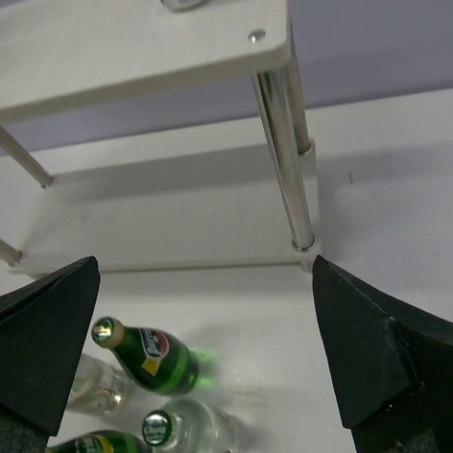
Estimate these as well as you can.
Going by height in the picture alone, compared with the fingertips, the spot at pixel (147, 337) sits lower.
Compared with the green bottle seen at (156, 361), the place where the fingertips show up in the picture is higher.
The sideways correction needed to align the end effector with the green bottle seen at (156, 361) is 2.3 in left.
